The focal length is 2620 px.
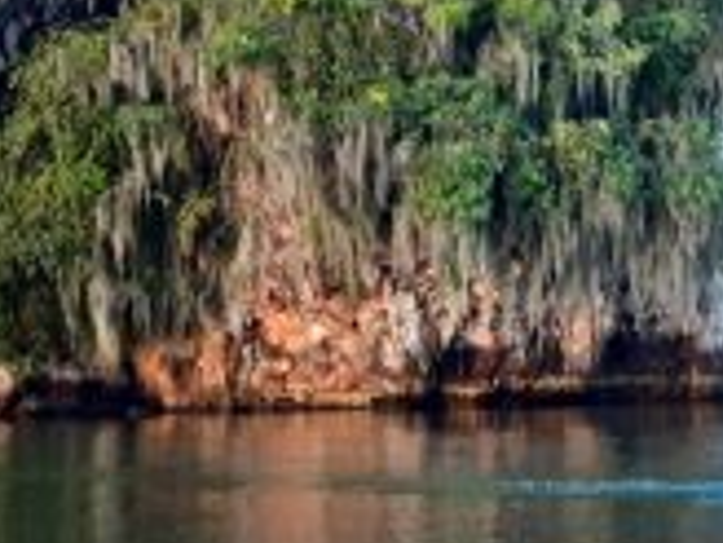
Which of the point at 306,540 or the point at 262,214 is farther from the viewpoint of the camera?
the point at 262,214

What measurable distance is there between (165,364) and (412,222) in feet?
20.0

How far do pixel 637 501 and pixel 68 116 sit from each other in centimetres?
2341

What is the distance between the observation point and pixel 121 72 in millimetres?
48799

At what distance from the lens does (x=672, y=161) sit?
4796 cm

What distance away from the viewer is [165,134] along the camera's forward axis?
159 ft

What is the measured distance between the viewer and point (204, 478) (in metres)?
32.0

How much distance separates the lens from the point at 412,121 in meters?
47.2

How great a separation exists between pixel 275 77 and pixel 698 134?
7859 millimetres

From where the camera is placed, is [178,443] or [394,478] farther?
[178,443]

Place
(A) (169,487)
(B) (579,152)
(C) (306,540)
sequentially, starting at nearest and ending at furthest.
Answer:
(C) (306,540)
(A) (169,487)
(B) (579,152)

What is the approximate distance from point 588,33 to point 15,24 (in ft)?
38.7

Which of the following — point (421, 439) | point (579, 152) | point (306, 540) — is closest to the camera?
point (306, 540)

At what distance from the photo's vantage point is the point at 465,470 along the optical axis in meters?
32.5

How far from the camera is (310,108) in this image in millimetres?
46938

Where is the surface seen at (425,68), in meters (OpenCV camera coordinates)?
(1.17, -3.70, 47.63)

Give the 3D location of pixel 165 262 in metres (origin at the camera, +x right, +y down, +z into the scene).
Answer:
(-3.70, -0.17, 49.51)

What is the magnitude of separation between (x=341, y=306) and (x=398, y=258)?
5.91ft

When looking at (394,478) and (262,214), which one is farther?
(262,214)

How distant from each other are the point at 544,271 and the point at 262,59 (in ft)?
21.2

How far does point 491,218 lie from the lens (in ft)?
156

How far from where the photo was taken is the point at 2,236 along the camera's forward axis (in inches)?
1904

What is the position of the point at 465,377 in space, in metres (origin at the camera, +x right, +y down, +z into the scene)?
(2.00, 2.03, 50.43)
